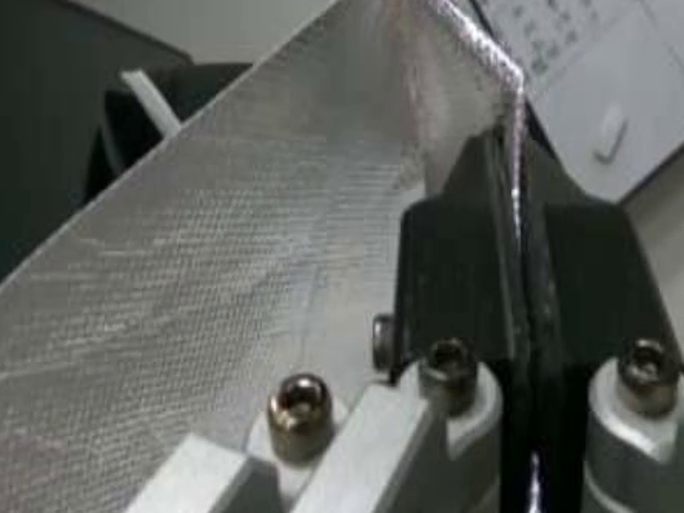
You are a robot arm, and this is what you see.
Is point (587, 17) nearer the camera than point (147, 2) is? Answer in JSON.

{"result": true}

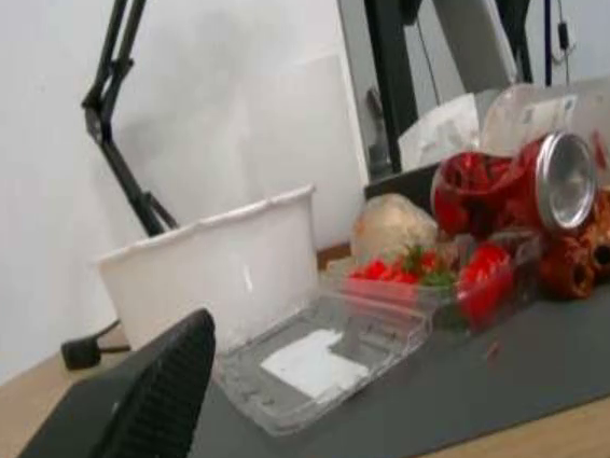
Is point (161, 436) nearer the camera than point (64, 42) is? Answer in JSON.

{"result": true}

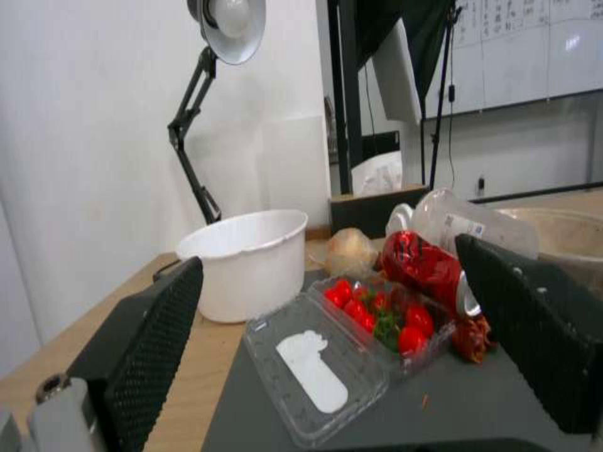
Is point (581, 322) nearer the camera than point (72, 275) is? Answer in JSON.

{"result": true}

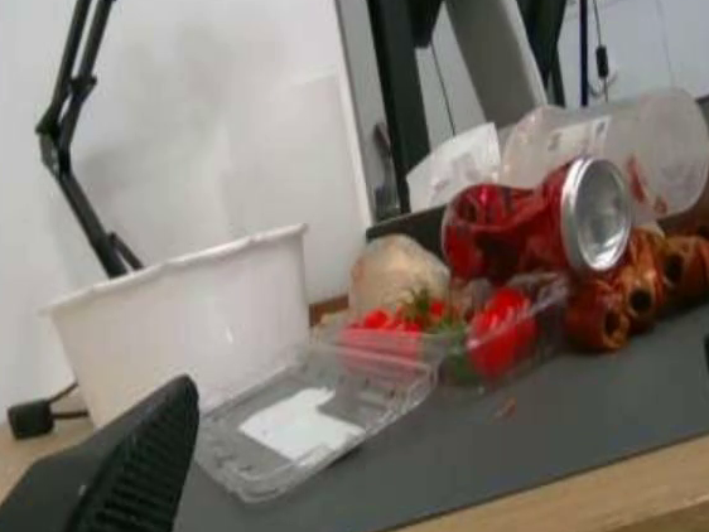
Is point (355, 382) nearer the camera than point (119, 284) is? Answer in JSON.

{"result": true}

